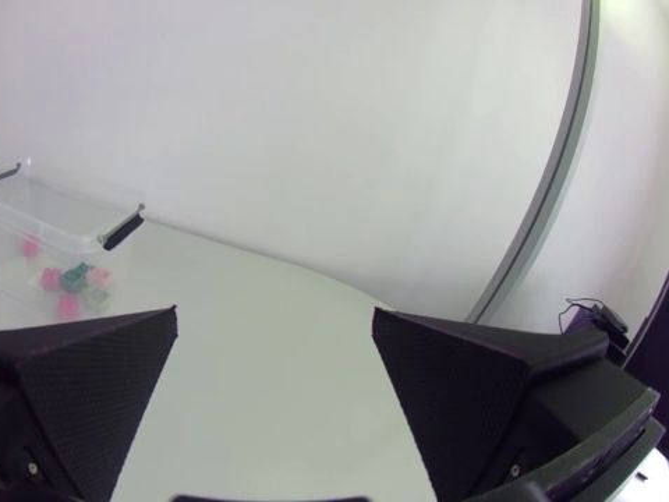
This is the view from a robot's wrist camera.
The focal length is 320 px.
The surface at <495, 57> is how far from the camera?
641 millimetres.

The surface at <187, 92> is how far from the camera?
586 millimetres.

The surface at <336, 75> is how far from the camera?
625 millimetres.

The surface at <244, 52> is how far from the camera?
568 millimetres.

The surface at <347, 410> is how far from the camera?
446 millimetres.

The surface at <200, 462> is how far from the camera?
280 millimetres.

